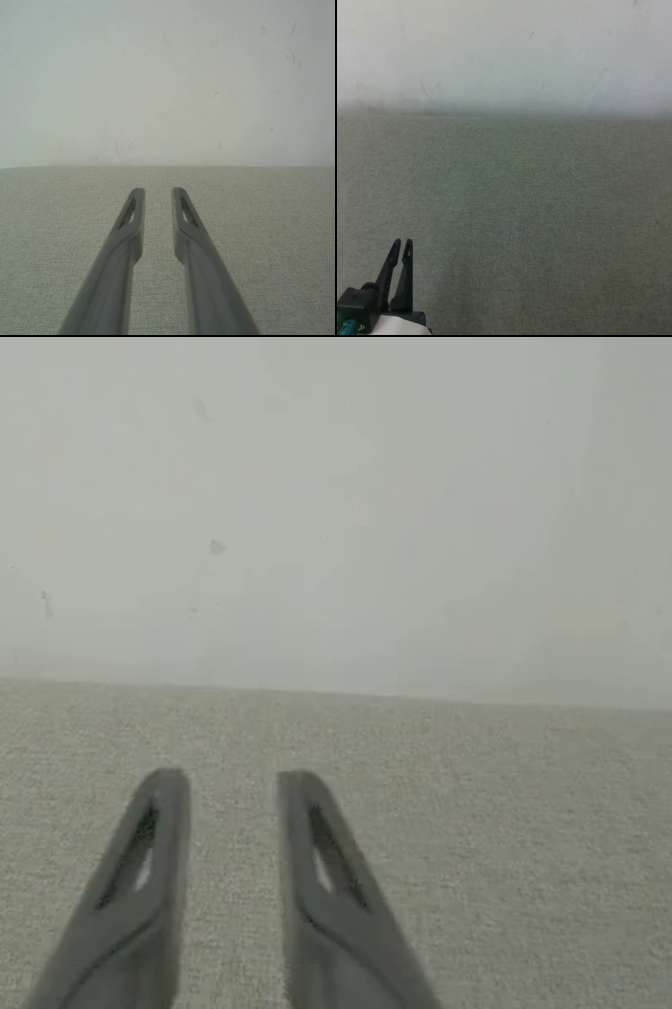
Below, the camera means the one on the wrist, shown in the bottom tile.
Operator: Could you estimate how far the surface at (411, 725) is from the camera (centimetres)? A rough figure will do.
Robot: 41 centimetres
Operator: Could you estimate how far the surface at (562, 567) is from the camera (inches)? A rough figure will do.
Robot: 21 inches
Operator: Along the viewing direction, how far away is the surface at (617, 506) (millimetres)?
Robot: 514 millimetres
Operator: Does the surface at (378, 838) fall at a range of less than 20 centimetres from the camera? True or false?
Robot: false
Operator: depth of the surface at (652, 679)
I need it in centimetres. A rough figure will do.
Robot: 57 centimetres
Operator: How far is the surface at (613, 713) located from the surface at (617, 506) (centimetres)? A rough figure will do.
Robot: 14 centimetres
